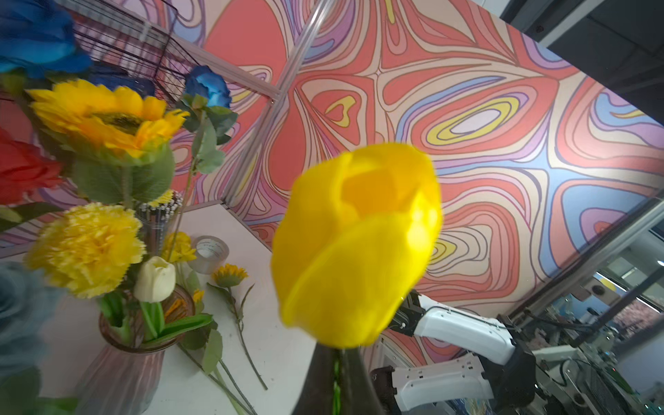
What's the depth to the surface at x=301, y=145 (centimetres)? about 84.4 cm
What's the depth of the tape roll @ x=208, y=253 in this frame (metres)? about 0.685 m
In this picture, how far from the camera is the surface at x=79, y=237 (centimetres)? about 18.0 cm
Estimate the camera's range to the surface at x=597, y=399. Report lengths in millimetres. about 609 mm
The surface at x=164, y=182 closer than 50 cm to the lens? yes
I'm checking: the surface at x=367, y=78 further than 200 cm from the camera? no
